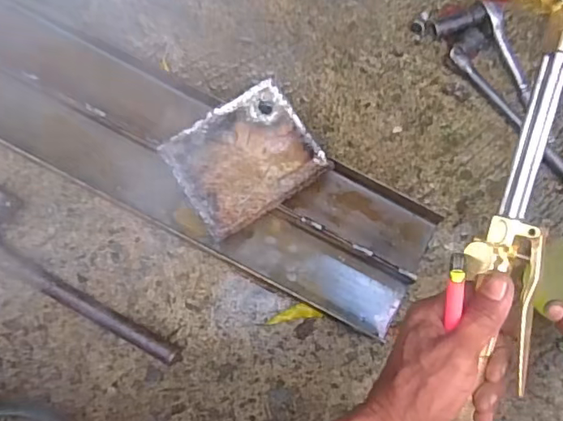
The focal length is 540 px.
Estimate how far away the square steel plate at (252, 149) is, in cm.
57.6
